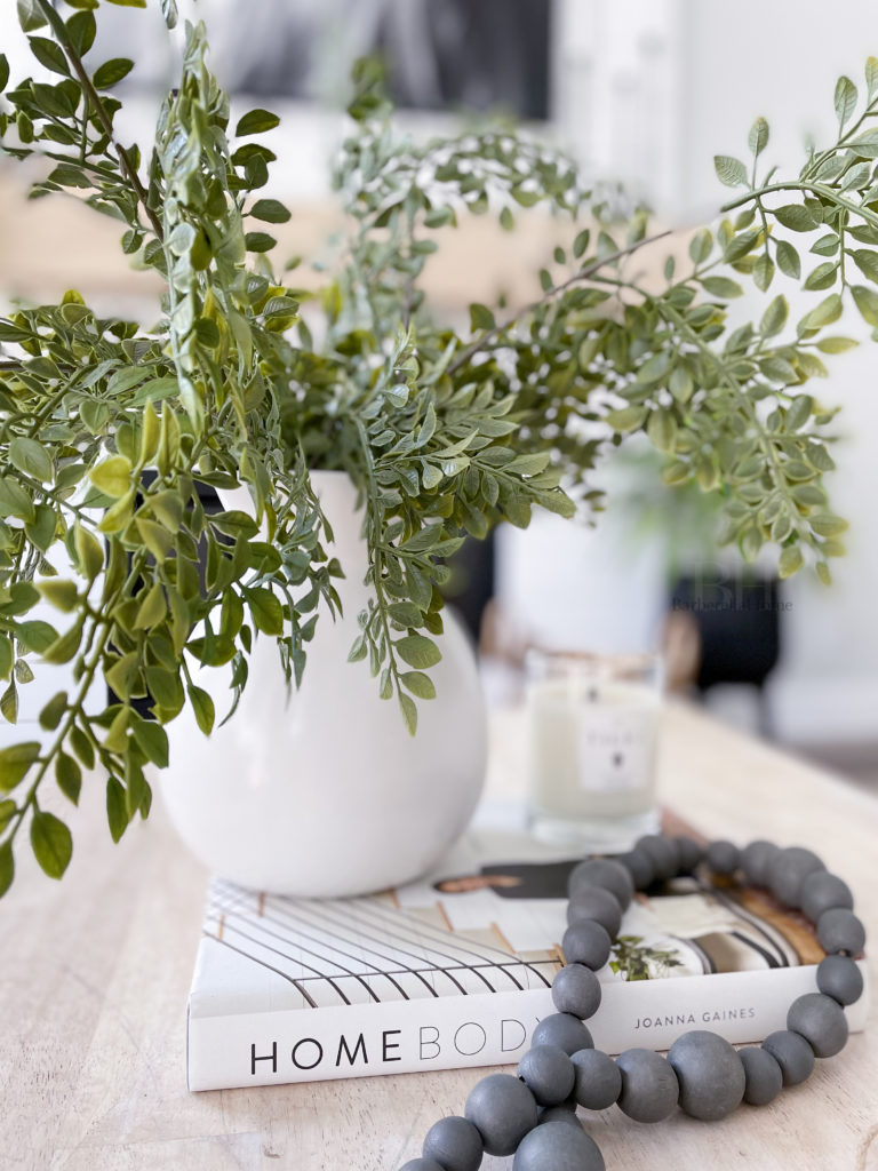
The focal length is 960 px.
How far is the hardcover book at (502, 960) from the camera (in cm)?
46.9
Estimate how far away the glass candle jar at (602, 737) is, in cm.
69.0
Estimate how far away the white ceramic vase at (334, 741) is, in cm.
52.2
